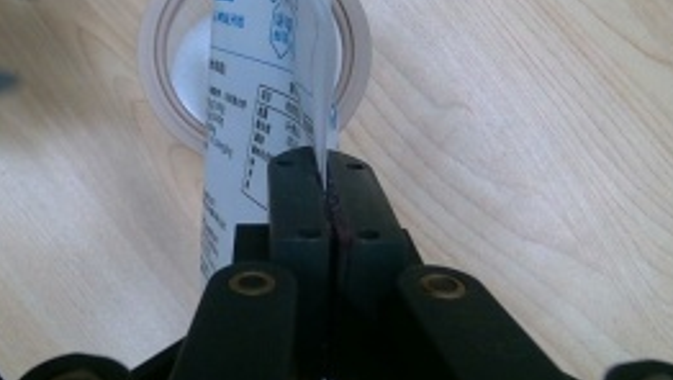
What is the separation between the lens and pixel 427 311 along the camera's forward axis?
70 millimetres

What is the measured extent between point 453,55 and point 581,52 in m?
0.066

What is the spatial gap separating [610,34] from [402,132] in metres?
0.118

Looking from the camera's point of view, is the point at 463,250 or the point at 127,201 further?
the point at 463,250

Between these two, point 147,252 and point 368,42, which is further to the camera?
point 147,252

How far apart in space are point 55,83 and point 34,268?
0.093 meters

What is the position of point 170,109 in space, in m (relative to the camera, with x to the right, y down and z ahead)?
(-0.055, -0.027, 0.180)

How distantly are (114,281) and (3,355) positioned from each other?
6.6 centimetres

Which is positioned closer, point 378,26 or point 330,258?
point 330,258

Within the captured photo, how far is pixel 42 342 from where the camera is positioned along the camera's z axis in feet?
0.862

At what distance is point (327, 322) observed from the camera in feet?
0.281

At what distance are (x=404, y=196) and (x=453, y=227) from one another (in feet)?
0.096

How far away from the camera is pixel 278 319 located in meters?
0.066

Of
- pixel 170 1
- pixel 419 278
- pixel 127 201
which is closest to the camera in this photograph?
pixel 419 278

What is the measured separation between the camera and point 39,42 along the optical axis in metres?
0.261

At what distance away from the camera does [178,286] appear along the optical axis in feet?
0.891

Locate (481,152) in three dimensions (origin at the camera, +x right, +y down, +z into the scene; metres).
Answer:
(0.072, -0.019, 0.292)

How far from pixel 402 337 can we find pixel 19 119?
0.256 meters

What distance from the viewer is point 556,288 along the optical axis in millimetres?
298

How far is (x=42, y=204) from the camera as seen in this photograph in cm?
26.2

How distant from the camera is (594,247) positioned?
0.300 metres

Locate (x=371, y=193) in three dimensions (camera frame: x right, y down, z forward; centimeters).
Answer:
(0.6, 0.1, 9.7)

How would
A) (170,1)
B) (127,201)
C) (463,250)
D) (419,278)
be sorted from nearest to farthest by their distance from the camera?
(419,278), (170,1), (127,201), (463,250)
